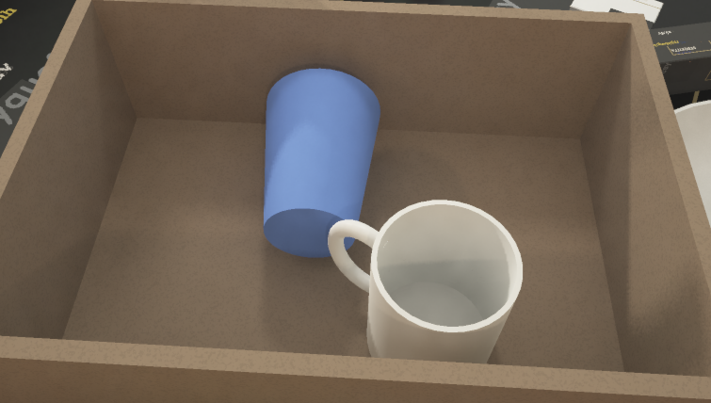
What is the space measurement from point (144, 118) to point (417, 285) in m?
0.264

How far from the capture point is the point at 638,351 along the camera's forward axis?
1.289ft

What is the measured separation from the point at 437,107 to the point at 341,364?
26.6cm

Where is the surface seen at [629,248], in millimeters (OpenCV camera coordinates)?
(174, 30, 414)

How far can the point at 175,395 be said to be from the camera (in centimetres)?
32.3

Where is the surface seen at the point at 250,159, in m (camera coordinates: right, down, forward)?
(-0.082, -0.033, 0.508)

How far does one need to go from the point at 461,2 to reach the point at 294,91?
0.261 meters

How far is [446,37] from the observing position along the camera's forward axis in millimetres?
446

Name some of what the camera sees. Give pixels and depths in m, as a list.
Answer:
- cup [316,157]: 0.413 m
- mug [434,281]: 0.442 m

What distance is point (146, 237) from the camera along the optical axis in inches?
18.36

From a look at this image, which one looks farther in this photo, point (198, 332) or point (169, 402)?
point (198, 332)

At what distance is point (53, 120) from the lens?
0.394m

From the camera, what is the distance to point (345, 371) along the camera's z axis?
0.290 m

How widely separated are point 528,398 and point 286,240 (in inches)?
7.50

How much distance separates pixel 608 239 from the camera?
45.1cm

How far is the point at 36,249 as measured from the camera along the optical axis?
1.255ft

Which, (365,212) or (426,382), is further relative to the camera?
(365,212)

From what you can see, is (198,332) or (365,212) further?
(365,212)
